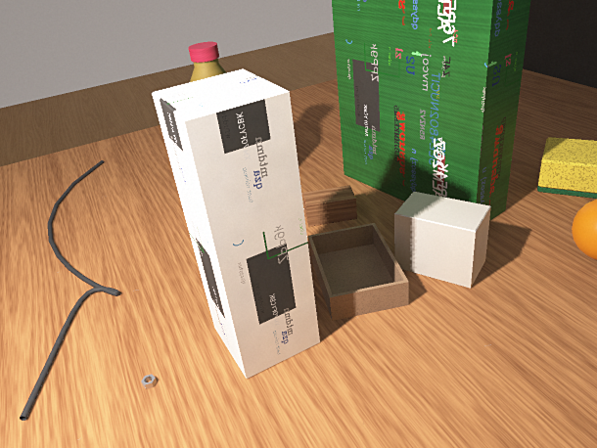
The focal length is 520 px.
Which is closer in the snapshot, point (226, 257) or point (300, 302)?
point (226, 257)

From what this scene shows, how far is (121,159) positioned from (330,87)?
0.415 metres

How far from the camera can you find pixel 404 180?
584mm

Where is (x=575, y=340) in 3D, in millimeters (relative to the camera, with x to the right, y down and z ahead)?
(214, 90, 398)

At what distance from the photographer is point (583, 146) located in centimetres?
58.1

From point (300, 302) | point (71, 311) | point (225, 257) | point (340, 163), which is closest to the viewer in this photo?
point (225, 257)

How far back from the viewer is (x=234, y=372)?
1.343 ft

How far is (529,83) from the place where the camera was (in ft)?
2.893

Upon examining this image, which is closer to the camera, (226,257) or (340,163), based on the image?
(226,257)

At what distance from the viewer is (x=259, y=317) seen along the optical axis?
380 mm

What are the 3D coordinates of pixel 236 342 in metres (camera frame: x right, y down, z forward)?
(-0.046, 0.089, 0.386)

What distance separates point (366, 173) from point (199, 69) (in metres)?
0.234

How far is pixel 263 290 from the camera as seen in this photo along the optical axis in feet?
1.216

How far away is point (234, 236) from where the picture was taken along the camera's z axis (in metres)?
0.338

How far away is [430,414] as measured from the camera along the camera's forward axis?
0.358 m

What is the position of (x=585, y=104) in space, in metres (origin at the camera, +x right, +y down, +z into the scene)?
(0.436, -0.182, 0.781)

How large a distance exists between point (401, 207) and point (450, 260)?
6.4 cm

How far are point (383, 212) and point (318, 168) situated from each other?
0.146 meters

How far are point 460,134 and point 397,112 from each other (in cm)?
8.1

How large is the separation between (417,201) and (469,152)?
0.241 feet

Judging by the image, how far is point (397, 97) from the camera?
54.0 cm

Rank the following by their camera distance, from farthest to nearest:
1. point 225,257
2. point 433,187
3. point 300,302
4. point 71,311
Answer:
point 433,187 > point 71,311 > point 300,302 > point 225,257

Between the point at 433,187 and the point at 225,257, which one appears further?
the point at 433,187
